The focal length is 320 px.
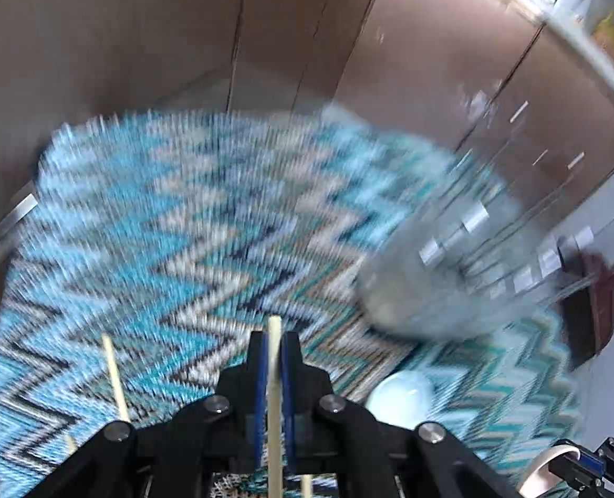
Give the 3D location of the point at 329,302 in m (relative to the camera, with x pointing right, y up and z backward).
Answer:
(0.017, -0.040, -0.244)

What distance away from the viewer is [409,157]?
36.1 centimetres

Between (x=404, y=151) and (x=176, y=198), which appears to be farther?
(x=404, y=151)

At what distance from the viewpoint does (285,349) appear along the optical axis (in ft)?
0.354

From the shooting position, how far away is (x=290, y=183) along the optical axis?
28.9cm

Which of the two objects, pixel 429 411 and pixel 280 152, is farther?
pixel 280 152

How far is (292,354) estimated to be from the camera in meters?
0.105

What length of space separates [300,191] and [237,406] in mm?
230

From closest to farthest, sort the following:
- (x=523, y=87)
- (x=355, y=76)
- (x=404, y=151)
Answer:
(x=404, y=151) < (x=523, y=87) < (x=355, y=76)

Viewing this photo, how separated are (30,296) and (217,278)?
0.149m

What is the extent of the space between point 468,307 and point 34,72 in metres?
0.387

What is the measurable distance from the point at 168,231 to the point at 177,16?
0.264 m

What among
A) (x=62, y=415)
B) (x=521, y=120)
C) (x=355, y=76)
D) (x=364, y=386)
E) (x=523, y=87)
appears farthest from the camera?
(x=355, y=76)

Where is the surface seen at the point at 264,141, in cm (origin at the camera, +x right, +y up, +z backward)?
(-4.1, 10.7, -30.6)

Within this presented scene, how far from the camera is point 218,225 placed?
24.7cm

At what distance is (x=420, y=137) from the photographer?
980 mm

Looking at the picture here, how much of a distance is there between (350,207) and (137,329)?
208mm

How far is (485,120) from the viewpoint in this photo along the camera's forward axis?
0.815m

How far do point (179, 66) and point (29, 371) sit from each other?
381 millimetres

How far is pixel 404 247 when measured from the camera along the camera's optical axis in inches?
7.74

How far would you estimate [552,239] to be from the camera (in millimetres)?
172

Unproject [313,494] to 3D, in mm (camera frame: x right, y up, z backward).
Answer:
(9, -161, -168)

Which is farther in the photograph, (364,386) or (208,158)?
(208,158)
